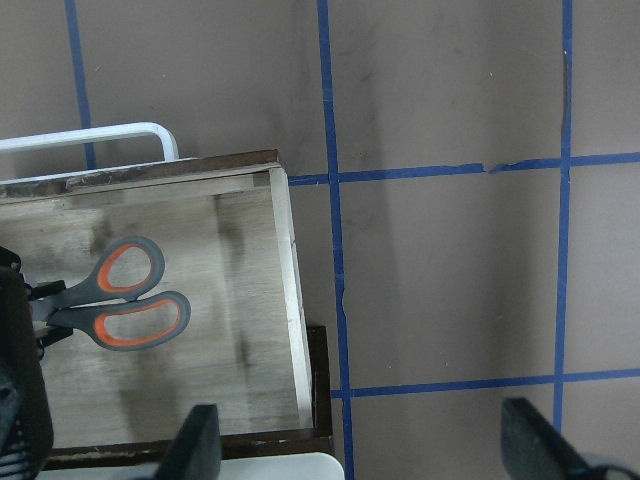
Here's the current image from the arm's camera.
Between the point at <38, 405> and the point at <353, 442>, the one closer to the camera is the point at <38, 405>.
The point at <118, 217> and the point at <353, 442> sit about 36 centimeters from each other.
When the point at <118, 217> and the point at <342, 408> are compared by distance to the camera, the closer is the point at <118, 217>.
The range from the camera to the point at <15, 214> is 34 centimeters.
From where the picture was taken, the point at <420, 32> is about 45 centimeters away.
